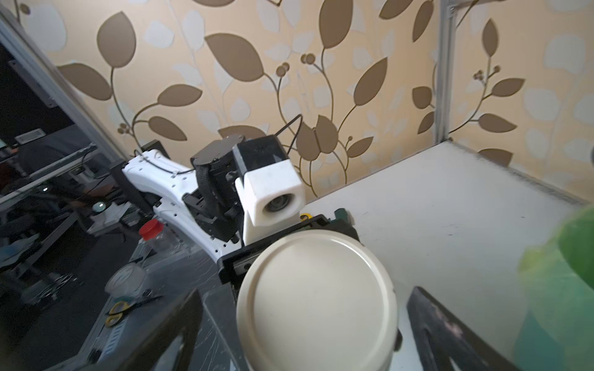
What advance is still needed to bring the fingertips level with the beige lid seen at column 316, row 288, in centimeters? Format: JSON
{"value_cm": 1.0}
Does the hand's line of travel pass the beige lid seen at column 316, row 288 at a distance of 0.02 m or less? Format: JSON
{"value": true}
